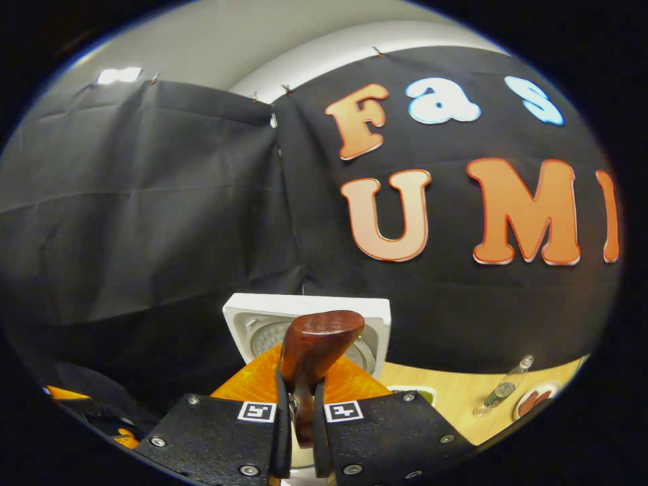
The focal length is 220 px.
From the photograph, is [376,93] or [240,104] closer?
[376,93]

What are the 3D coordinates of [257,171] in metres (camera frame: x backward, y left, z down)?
(-0.905, 0.292, -0.369)

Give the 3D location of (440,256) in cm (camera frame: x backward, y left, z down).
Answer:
(-56.7, -34.0, 4.3)

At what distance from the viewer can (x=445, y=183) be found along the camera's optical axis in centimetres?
52.8

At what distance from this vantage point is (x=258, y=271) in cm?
84.4

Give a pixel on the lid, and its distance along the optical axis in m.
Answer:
(249, 320), 0.270 m

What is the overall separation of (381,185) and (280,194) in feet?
1.67

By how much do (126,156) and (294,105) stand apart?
836mm

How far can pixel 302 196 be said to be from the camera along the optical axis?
0.95 metres

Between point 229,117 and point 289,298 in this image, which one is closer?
point 289,298

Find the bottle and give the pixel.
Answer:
(502,390)

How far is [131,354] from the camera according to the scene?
0.47 meters

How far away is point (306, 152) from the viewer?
895 mm

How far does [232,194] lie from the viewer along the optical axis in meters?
0.80

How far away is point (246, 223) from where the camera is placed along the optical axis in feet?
2.74

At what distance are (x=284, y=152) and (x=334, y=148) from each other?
0.33 metres

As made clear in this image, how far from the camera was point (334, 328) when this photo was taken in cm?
7.8

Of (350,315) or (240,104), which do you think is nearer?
(350,315)

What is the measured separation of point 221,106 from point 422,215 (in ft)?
3.38
